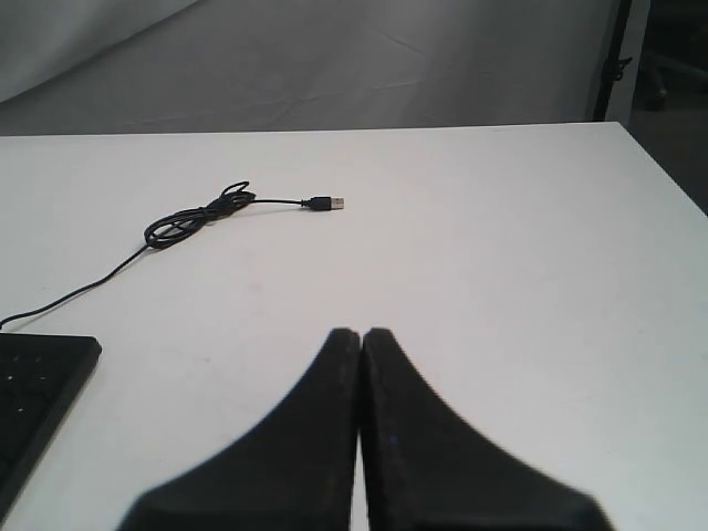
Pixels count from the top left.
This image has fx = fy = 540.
[request] Say whether the keyboard @ [45, 370] is less than 6 inches from the pincer tips. (yes/no)
[reply] no
